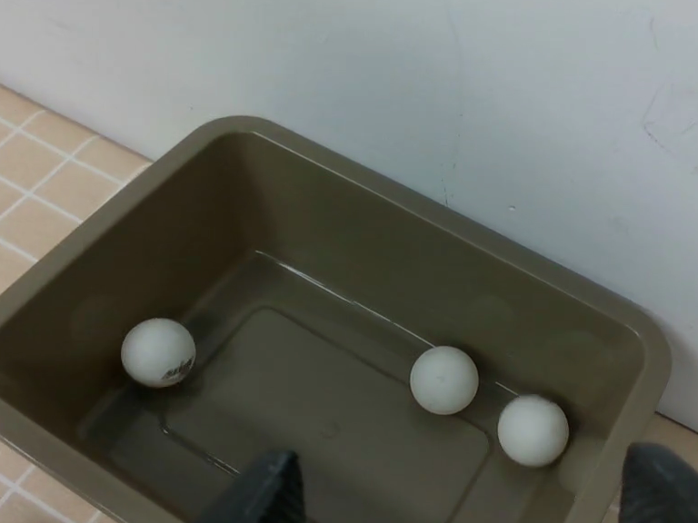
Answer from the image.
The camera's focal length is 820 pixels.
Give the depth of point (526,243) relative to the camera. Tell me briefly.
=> Seen from the camera, point (526,243) lies at a depth of 18.4 in.
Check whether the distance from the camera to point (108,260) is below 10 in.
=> no
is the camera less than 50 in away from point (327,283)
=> yes
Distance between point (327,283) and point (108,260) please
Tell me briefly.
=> In the real scene, point (327,283) and point (108,260) are separated by 5.6 in, point to point.
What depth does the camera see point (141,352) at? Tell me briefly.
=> Along the camera's viewing axis, point (141,352) is 19.4 in out.
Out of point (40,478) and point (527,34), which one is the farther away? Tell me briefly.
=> Measured from the camera, the farther of point (40,478) and point (527,34) is point (40,478).
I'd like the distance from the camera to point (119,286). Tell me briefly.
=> Point (119,286) lies at roughly 19.3 in from the camera.
